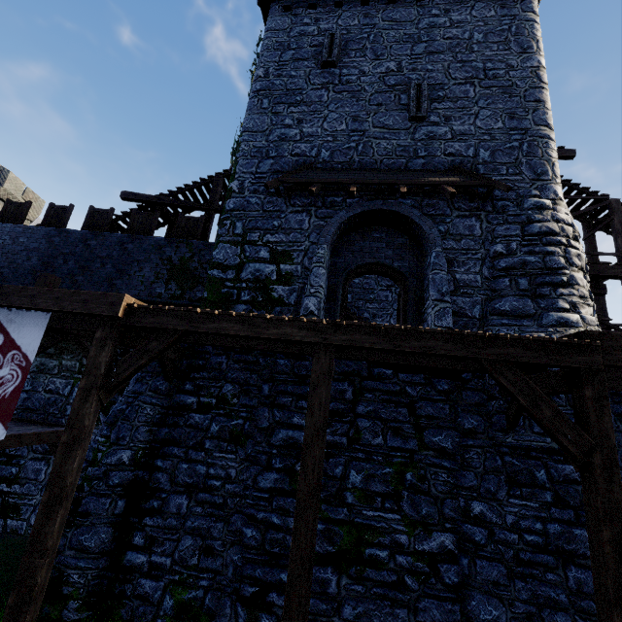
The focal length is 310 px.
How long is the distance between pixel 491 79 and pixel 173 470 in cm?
1429

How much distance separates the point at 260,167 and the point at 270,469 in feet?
28.6

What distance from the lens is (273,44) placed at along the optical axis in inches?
461

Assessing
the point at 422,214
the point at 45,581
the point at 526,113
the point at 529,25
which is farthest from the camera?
the point at 529,25

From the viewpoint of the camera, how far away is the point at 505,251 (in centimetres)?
800

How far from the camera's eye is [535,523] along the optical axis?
5.70 m

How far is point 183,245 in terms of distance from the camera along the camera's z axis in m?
11.8

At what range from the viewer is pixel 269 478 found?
647 cm

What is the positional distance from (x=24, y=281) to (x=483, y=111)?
16.9m

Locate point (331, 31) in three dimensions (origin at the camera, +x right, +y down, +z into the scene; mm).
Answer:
(756, -10107, 11250)

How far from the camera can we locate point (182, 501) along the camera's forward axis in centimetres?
642

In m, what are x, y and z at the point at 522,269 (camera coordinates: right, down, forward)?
(5.28, -1.03, 7.76)

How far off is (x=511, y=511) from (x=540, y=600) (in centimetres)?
125

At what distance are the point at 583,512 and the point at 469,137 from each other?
9.65 m

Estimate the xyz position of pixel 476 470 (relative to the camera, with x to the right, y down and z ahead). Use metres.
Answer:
(3.35, 3.23, 6.29)

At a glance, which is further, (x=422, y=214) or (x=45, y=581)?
(x=422, y=214)

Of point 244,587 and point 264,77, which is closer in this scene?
point 244,587

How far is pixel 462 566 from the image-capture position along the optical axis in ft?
18.5

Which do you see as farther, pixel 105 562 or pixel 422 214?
pixel 422 214

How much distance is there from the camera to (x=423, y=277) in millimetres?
9141

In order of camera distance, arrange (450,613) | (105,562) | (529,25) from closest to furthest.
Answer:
(450,613)
(105,562)
(529,25)

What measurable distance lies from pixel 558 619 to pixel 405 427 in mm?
3610

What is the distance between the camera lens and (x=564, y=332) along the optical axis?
6.95m
